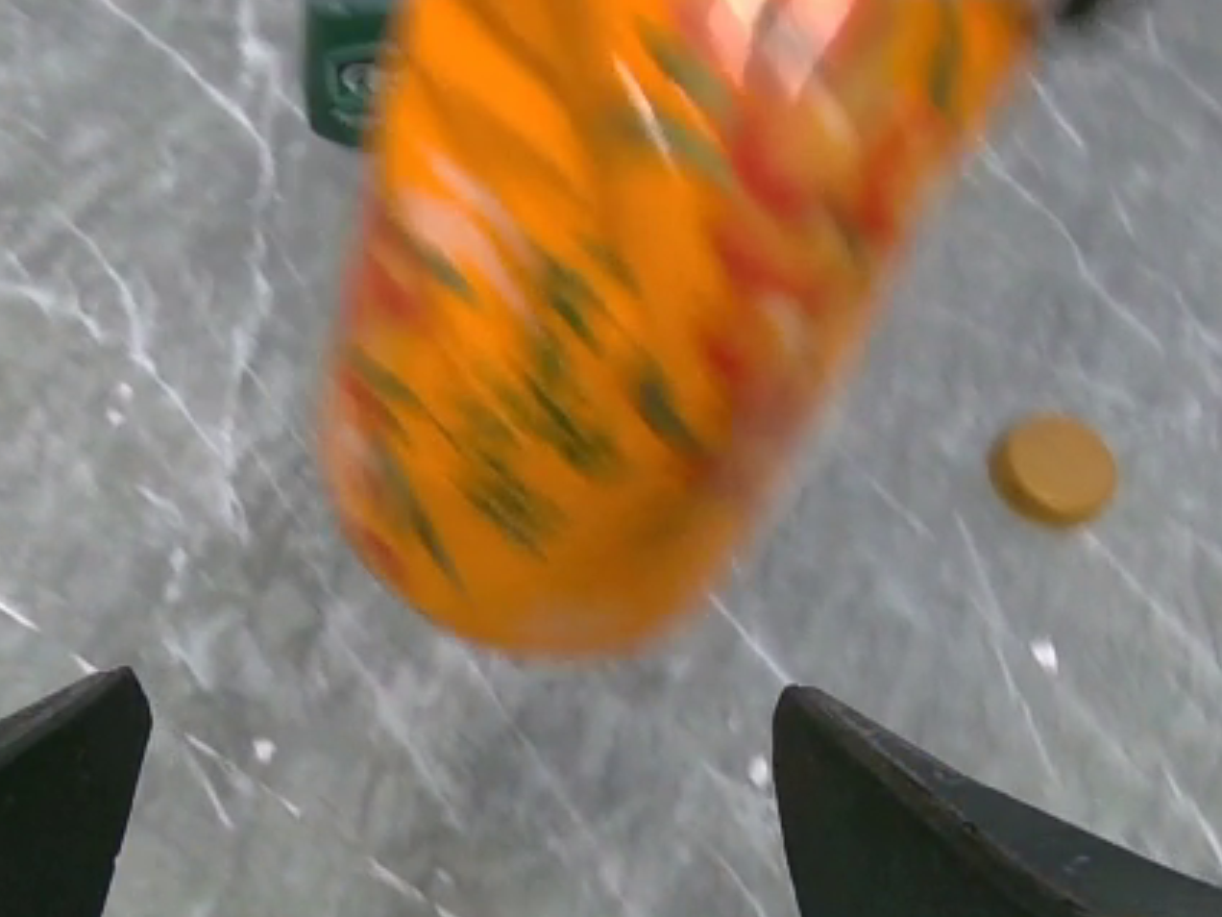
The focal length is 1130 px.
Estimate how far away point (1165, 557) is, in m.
0.380
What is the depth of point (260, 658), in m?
0.328
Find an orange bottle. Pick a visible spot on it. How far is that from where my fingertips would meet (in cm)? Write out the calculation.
Where the fingertips would meet: at (452, 709), depth ≈ 14.9 cm
Orange bottle: at (678, 99), depth ≈ 8.5 cm
Ahead = object depth − fingertip depth = 8.5 − 14.9 = -6.4 cm
Right of the fingertips ≈ 2.0 cm
Down from the fingertips ≈ -5.4 cm
Total distance = √(ahead² + right² + down²) = √((-6.4)² + 2.0² + (-5.4)²) = 8.6 cm
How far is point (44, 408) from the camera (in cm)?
35.7
